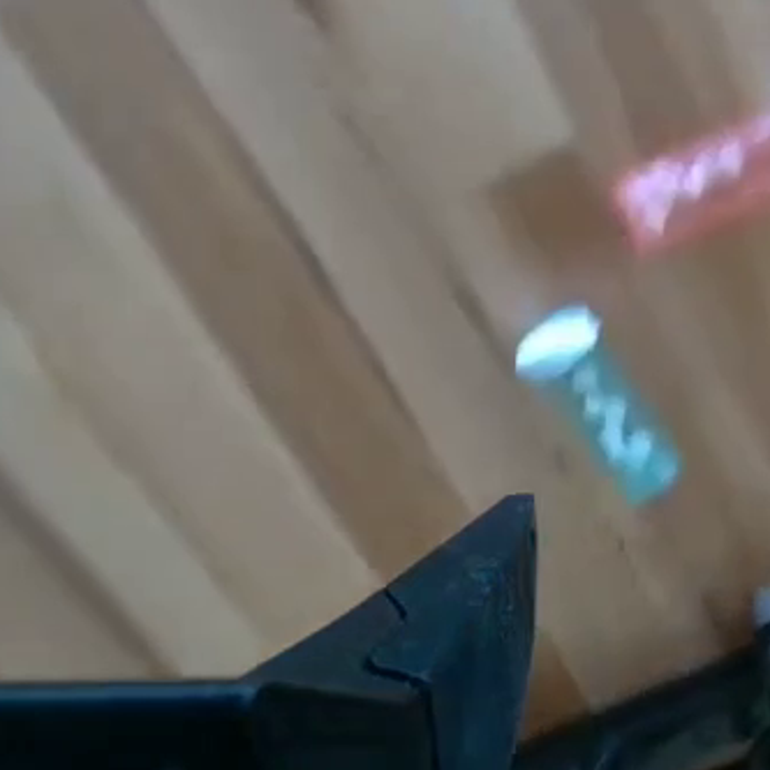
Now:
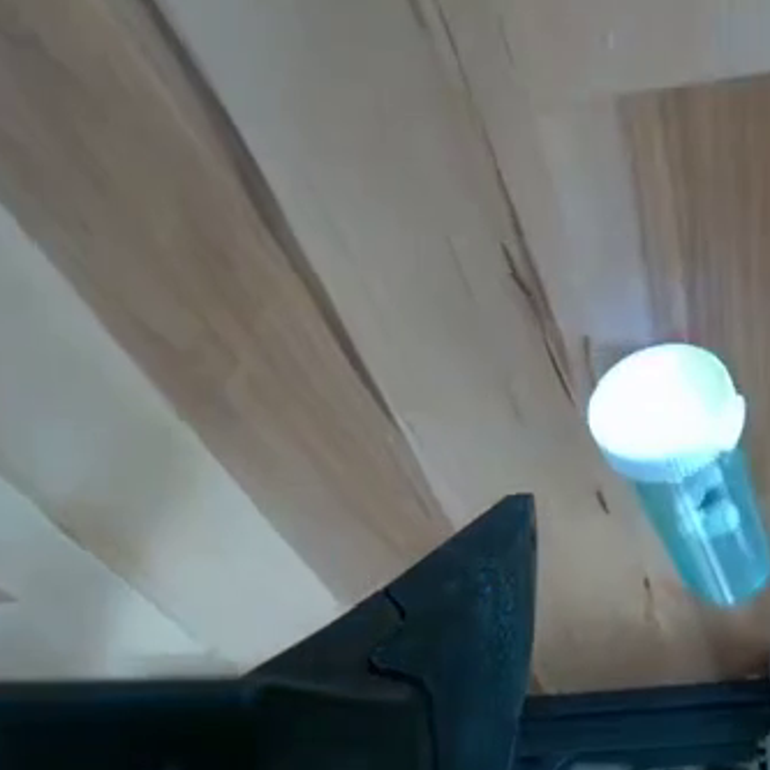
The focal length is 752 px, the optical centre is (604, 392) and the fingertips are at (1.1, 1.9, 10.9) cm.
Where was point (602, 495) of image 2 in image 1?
[561, 457]
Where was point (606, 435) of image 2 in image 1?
[535, 382]
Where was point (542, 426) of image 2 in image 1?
[500, 400]
